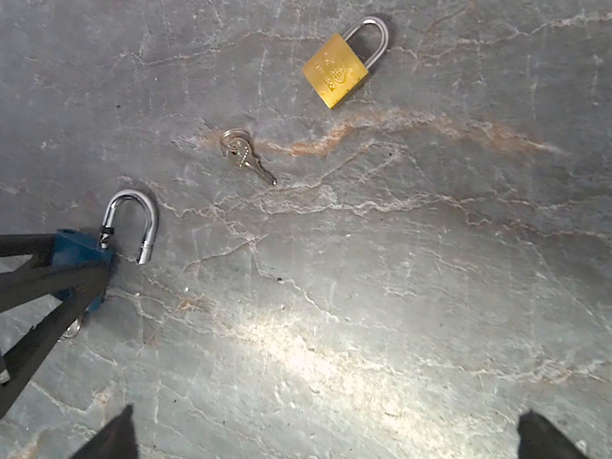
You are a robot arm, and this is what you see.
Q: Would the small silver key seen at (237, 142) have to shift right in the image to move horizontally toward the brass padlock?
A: Yes.
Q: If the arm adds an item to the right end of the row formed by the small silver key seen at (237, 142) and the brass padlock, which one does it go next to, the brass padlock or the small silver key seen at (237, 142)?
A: The brass padlock.
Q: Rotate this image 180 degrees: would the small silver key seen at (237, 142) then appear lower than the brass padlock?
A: No.
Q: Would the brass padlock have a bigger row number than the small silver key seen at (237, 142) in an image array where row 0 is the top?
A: No.
